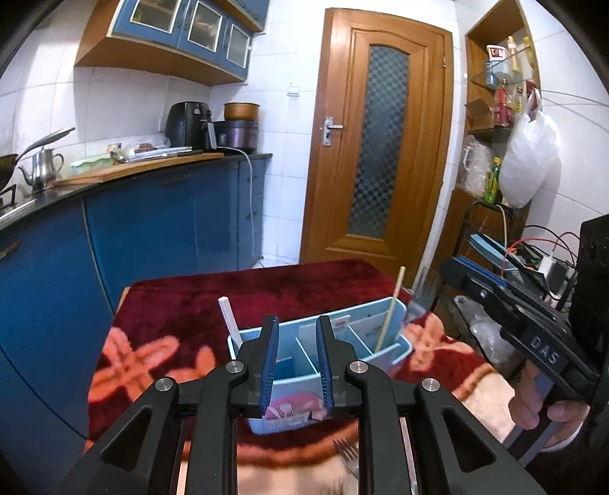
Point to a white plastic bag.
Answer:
(529, 159)

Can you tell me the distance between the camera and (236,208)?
1.221 metres

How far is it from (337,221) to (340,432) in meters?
1.360

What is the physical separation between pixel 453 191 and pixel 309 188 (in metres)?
0.901

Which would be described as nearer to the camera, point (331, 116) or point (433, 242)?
point (331, 116)

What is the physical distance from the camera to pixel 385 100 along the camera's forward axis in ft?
3.585

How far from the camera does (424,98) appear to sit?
1029 millimetres

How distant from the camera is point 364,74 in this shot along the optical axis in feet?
3.362

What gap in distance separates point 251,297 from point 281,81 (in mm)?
1467

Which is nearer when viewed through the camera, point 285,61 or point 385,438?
point 385,438

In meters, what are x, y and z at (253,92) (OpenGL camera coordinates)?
(-0.309, 1.134, -1.270)

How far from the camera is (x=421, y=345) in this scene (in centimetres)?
34.4

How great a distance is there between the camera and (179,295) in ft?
1.248

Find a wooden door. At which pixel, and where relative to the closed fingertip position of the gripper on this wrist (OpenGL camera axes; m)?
[374,137], offset (0.445, 0.767, -1.080)

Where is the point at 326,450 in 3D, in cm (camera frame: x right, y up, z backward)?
(2.8, -19.5, -18.3)

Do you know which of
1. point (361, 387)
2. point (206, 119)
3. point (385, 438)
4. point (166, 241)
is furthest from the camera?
point (206, 119)

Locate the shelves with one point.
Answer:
(498, 95)

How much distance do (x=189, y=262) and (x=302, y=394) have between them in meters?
0.872

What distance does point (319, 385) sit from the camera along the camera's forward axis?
170 millimetres

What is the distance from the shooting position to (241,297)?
404 mm
